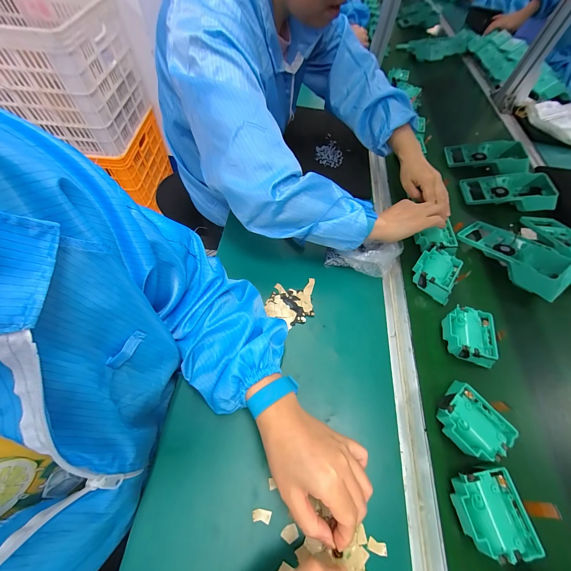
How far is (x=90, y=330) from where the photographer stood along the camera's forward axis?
0.708 ft

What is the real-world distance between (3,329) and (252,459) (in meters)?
0.281

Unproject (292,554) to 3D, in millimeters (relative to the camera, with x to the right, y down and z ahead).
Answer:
(7, 284, 270)

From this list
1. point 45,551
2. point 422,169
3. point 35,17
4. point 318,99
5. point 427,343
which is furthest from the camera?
point 35,17

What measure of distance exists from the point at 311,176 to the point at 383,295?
0.222m

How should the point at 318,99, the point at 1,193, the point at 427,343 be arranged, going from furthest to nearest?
the point at 318,99 > the point at 427,343 > the point at 1,193

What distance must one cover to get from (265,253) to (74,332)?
319 millimetres

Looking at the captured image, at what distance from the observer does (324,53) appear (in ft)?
1.740

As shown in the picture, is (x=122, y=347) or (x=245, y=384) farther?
(x=245, y=384)

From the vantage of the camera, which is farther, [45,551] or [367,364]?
[367,364]

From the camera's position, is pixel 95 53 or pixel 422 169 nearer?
pixel 422 169

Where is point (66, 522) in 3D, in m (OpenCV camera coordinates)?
(-0.170, 0.184, 0.198)

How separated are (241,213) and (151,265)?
0.567 feet

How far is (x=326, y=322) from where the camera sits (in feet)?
1.324

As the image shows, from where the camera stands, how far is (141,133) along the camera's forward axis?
120.2 centimetres

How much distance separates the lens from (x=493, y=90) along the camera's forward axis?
38.05 inches

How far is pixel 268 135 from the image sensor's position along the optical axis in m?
0.348

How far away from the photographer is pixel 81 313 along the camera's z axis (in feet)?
0.672

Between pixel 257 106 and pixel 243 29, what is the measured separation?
0.306 feet

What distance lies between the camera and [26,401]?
15.4cm

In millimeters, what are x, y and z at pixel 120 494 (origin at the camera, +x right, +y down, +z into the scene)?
(-149, 189, 231)

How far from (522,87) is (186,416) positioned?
4.337ft

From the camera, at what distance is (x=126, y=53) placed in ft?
3.426
